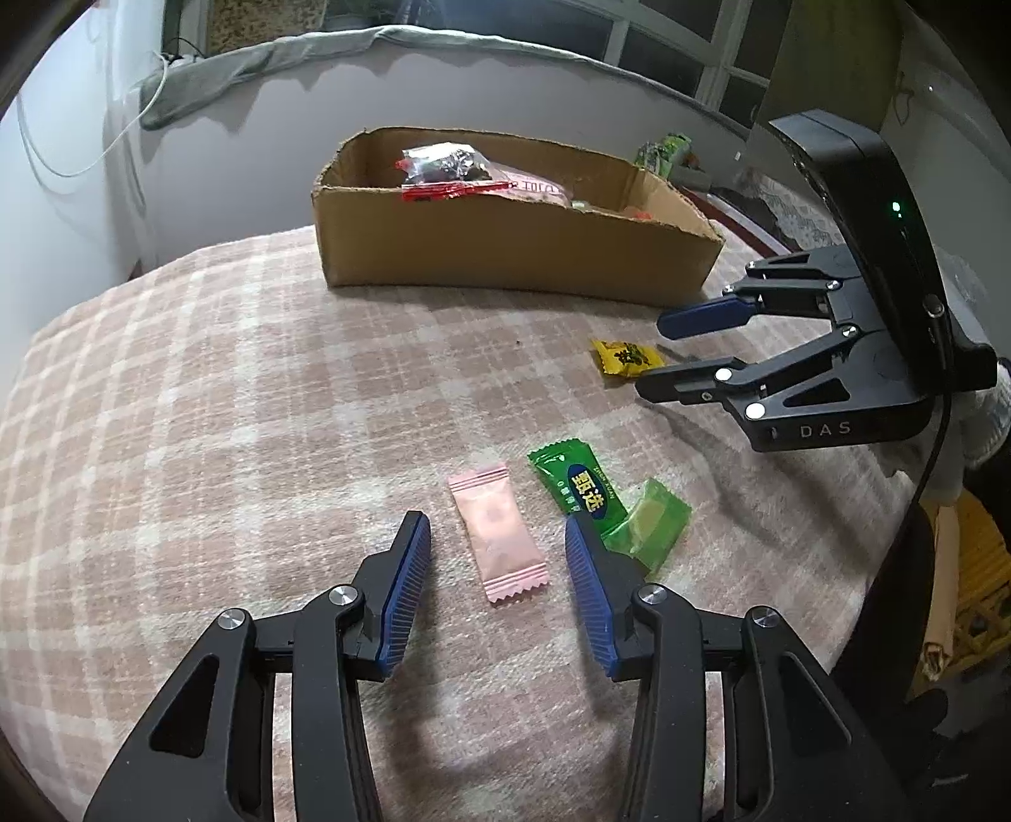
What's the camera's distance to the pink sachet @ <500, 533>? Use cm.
12.8 cm, roughly.
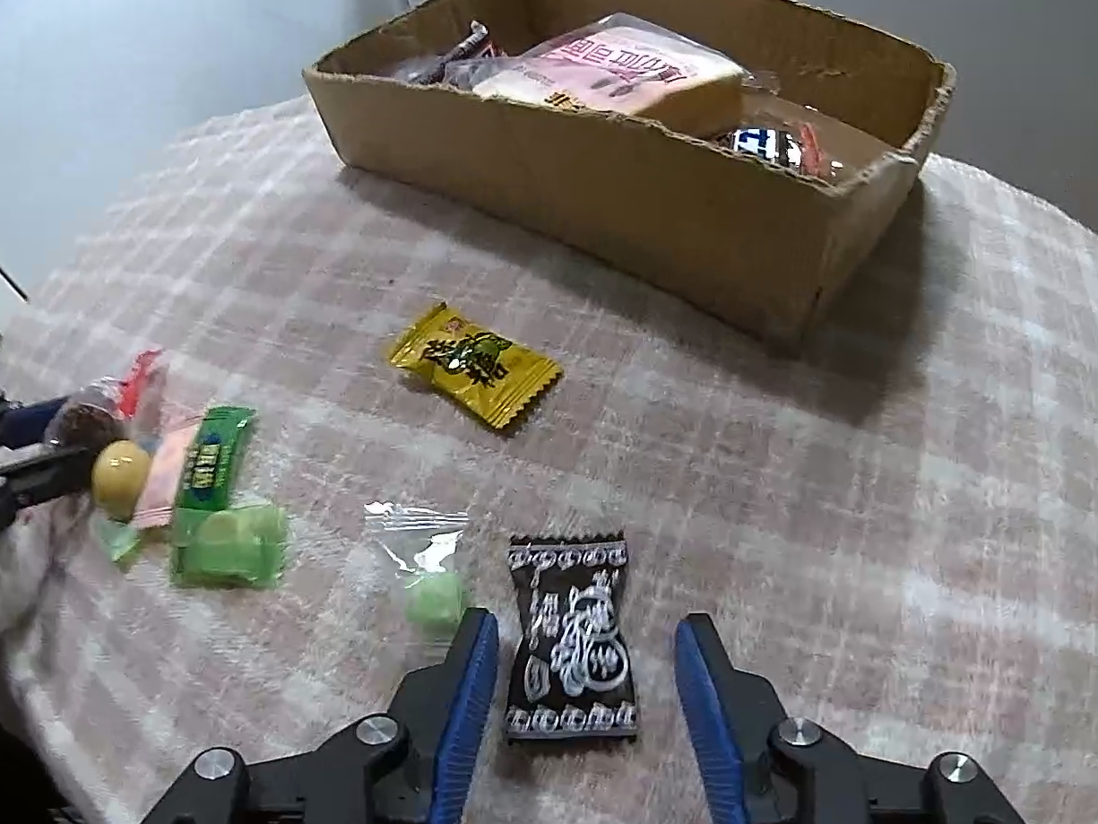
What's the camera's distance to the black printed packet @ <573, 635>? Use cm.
12.4 cm, roughly.
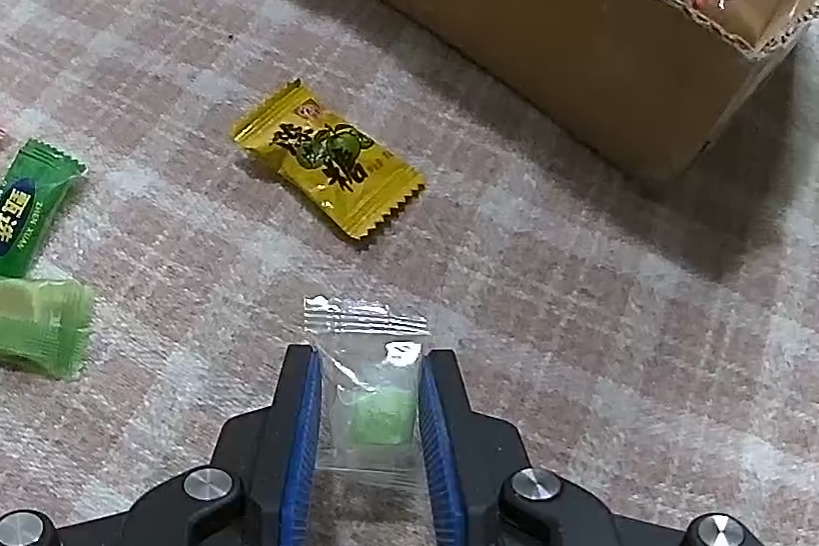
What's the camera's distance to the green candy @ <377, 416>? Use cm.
11.9 cm, roughly.
